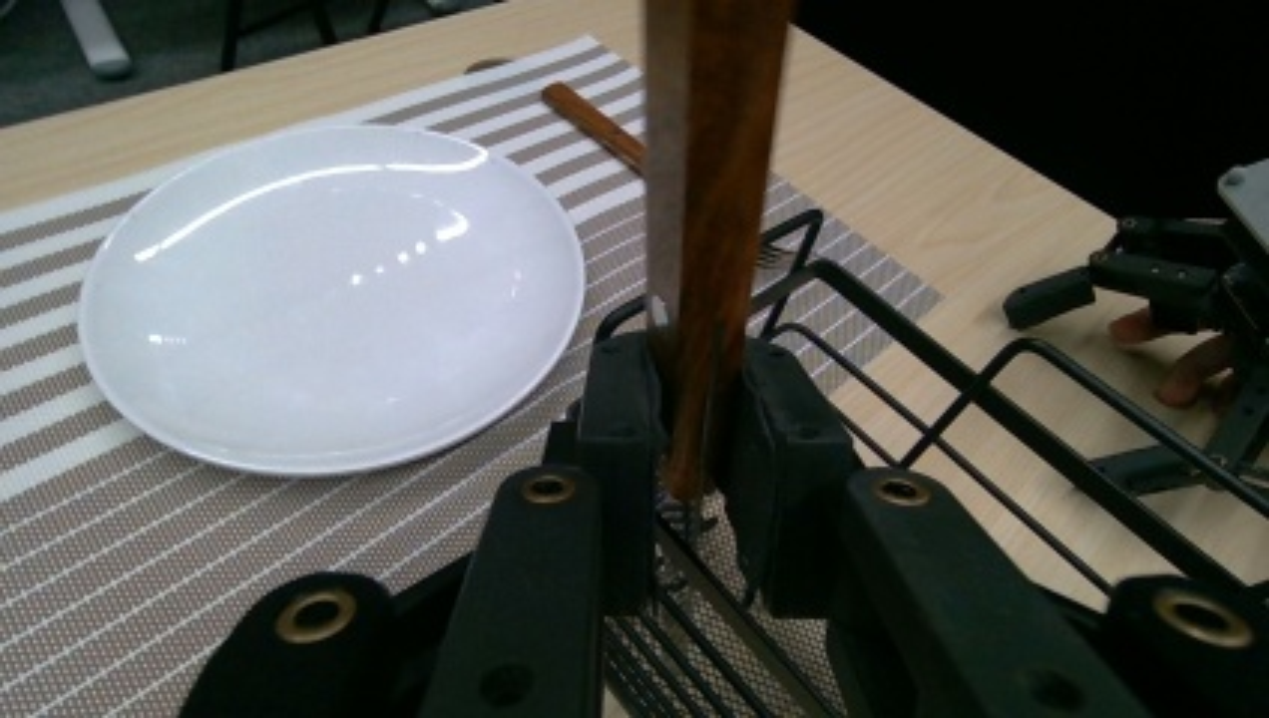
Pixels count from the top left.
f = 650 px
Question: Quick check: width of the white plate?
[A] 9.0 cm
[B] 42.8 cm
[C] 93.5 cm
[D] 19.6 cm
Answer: [D]

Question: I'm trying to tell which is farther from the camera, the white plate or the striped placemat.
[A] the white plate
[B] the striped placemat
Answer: [A]

